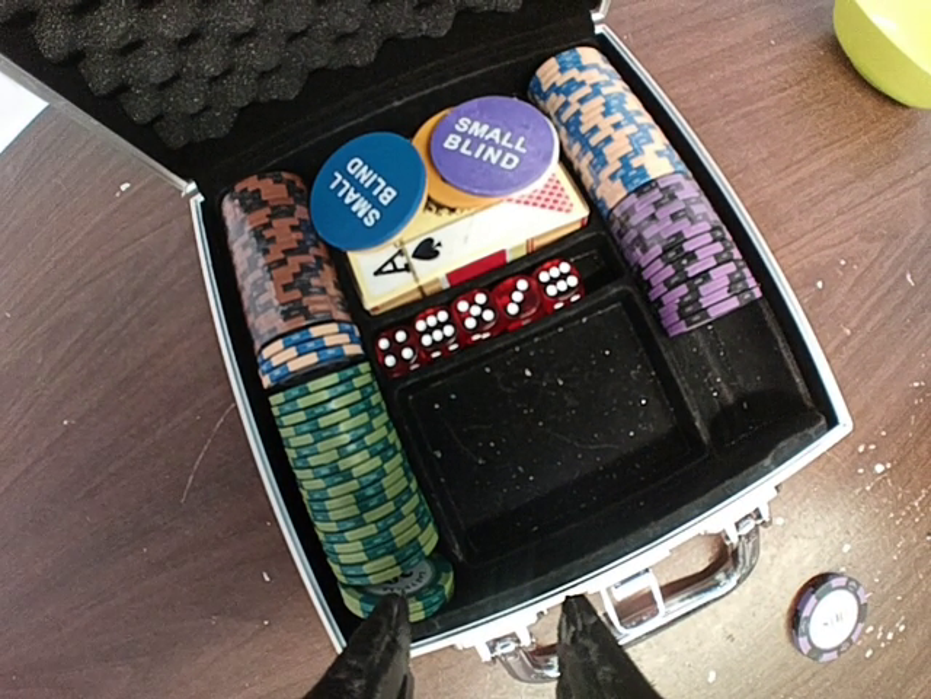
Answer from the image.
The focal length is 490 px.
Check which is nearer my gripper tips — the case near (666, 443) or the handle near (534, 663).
the handle

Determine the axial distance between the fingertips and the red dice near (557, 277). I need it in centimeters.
11.2 cm

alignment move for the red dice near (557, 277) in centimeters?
2.7 cm right, 4.3 cm up

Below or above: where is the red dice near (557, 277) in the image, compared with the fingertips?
above

